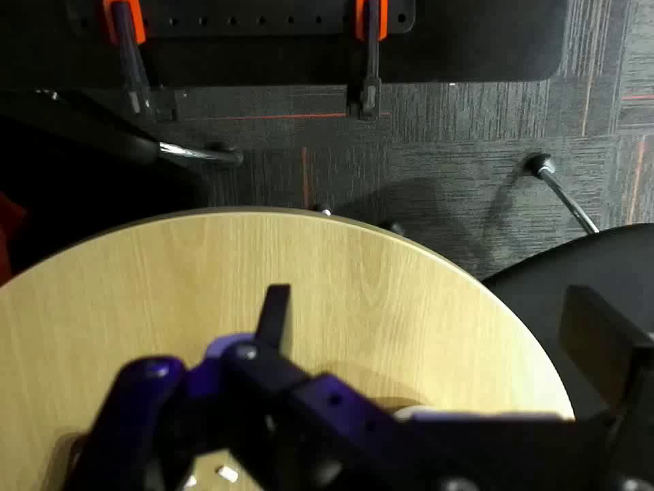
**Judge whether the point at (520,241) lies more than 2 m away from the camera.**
No.

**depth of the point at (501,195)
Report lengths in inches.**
54.8

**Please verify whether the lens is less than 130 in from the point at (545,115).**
Yes.

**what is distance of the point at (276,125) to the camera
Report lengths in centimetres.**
128.6

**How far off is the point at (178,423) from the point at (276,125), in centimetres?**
123.4

